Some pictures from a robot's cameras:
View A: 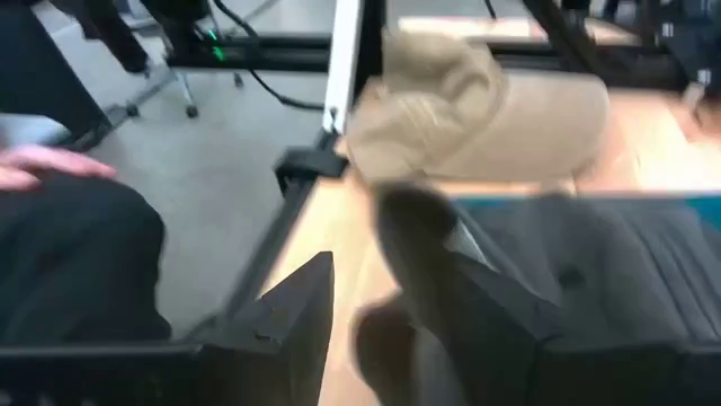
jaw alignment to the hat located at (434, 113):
right: 49 mm, up: 22 mm
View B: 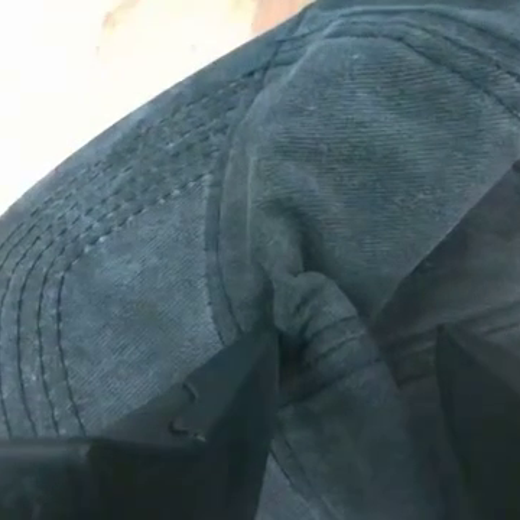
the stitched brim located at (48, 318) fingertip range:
79 mm
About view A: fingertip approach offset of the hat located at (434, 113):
196 mm
